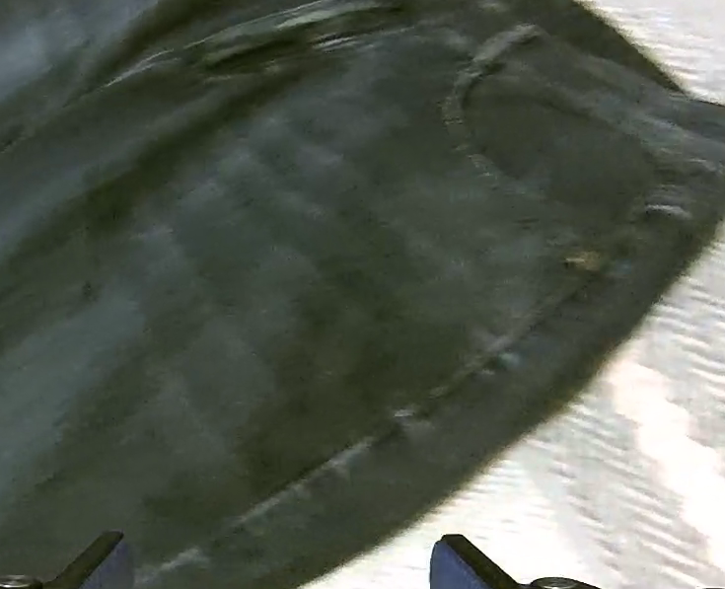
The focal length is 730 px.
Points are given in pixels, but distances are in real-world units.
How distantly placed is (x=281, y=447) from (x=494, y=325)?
0.321 feet

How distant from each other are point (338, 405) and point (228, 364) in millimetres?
46

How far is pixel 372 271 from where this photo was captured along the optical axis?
30.0cm

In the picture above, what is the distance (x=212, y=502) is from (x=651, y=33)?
34.4 centimetres

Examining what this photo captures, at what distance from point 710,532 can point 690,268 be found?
116 mm

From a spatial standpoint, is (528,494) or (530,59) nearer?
(528,494)

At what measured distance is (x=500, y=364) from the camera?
0.923 feet

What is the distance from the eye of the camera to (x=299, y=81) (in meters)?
0.36

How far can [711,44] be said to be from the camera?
374 mm

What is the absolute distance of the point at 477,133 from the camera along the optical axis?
13.29 inches

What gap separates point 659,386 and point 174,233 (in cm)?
21.5

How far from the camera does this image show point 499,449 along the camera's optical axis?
267mm

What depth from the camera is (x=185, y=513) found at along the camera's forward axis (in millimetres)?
249

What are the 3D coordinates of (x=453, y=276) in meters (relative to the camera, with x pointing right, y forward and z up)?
(0.038, 0.300, 0.008)

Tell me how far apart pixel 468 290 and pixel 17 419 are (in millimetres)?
191

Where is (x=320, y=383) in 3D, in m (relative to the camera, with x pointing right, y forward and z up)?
(-0.016, 0.275, -0.034)

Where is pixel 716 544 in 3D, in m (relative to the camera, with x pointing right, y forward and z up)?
(0.139, 0.244, -0.091)

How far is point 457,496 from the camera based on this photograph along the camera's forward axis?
0.847ft

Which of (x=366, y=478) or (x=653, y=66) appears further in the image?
(x=653, y=66)

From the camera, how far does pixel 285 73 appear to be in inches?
14.31
